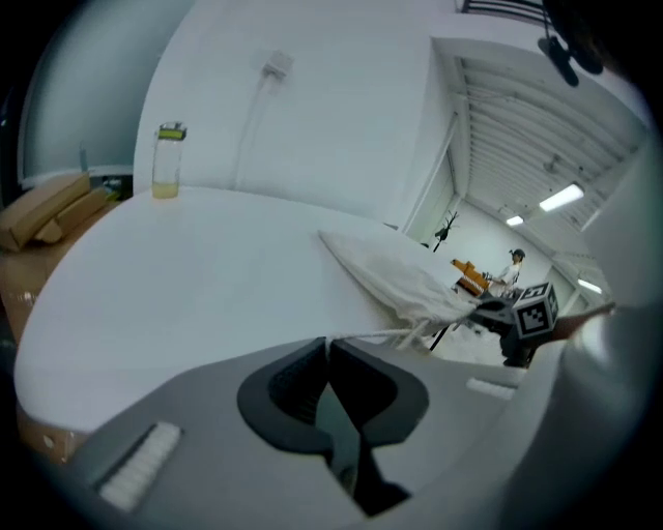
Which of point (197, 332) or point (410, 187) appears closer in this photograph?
point (197, 332)

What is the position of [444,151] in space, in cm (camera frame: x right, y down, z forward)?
(143.3, -133.6, 139.8)

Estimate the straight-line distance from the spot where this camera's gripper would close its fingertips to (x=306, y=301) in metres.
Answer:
0.069

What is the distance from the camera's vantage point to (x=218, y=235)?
0.715 ft

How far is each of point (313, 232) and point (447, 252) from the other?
5.719 metres

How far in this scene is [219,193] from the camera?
0.417 meters

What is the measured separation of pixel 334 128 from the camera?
1.979 ft

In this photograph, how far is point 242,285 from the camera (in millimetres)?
155

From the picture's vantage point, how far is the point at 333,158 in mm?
703

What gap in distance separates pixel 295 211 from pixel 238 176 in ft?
0.911

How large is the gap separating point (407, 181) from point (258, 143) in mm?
1361

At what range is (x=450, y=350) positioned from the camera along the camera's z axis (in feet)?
5.037

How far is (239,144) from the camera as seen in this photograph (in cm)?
43.2

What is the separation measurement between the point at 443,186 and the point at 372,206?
274.0cm

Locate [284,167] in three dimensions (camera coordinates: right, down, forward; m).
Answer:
(-0.179, -0.395, 0.587)

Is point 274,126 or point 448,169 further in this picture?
point 448,169

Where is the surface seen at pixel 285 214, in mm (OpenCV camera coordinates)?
(-115, -128, 413)

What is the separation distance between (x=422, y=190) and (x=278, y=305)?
2.151 metres

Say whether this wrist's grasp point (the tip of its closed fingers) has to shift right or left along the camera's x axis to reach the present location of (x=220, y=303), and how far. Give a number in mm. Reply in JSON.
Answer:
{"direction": "left", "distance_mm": 108}

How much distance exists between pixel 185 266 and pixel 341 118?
0.849 m

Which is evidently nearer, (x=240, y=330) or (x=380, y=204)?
(x=240, y=330)

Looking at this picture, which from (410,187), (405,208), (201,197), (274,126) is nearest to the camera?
(201,197)

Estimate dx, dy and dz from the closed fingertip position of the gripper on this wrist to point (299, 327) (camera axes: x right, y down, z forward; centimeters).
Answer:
(-3.4, 0.9, 3.0)

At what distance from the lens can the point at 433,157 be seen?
1.405 meters

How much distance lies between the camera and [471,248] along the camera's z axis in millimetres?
3927

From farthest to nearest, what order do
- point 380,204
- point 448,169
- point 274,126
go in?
point 448,169, point 380,204, point 274,126
